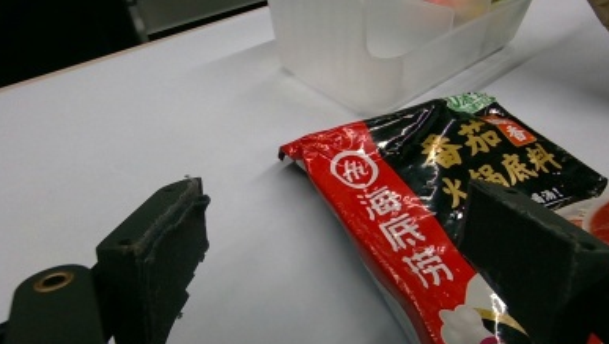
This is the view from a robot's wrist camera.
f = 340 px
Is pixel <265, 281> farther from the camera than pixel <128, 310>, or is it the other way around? pixel <265, 281>
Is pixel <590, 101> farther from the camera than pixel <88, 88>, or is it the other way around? pixel <88, 88>
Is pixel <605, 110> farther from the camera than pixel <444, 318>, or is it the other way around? pixel <605, 110>
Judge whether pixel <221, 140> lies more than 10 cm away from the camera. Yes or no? yes
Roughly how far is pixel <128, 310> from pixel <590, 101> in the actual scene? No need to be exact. roughly 35 cm
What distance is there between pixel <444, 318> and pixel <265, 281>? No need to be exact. roughly 8 cm
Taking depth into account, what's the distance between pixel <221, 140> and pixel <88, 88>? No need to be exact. roughly 16 cm
